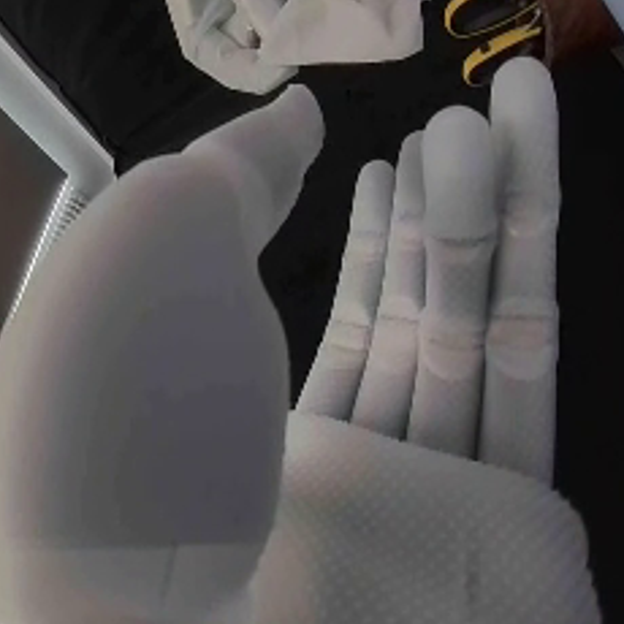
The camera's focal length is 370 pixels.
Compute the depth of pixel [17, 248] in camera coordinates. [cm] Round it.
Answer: Its depth is about 106 cm.
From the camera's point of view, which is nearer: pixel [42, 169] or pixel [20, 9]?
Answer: I'd say pixel [20, 9].
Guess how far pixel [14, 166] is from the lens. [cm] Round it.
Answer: Estimated at 103 cm.
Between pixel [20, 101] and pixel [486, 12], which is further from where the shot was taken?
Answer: Pixel [20, 101] is deeper.
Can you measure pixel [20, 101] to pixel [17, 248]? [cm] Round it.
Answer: The distance is about 47 cm.
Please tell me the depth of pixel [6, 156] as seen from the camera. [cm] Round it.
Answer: About 100 cm.
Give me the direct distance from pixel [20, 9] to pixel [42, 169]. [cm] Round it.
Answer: Roughly 51 cm.
